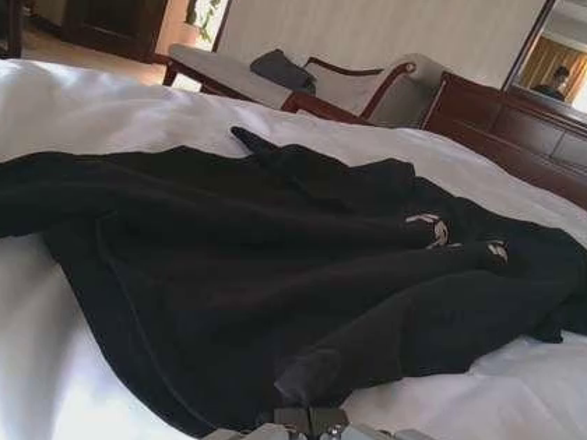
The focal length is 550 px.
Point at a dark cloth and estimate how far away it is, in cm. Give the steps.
Pixel: (274, 67)
Endpoints: (258, 57), (314, 82)
Size in the image = sqrt((314 - 258)**2 + (82 - 57)**2) = 61 px
Real size ~ 46.4 cm
Depth = focal length * real size / size in the image = 550 * 46.4 / 61 = 418.4 cm
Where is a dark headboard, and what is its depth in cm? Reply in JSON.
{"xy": [582, 162], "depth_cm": 285.9}
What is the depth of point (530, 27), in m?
3.295
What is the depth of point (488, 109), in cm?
306.9
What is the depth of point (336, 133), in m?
1.064
